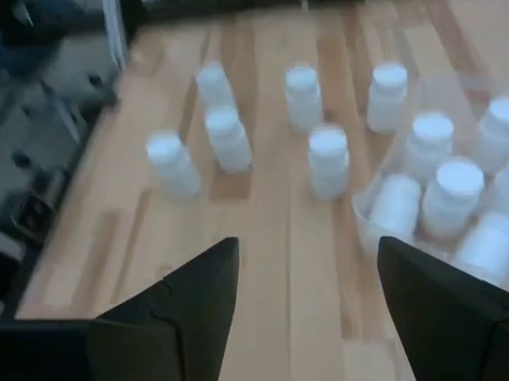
<question>If a box is put right beside the white cap at <302, 75> on its left-hand side in the picture, is it horizontally closer to the bottle at <171, 161> than the white cap at <302, 75> is?</question>
<answer>Yes.</answer>
<question>Suppose the white cap at <302, 75> was accidentally set down in the bottle at <171, 161>'s spot. To return it, should it go right or left in this view?</question>
<answer>Right.</answer>
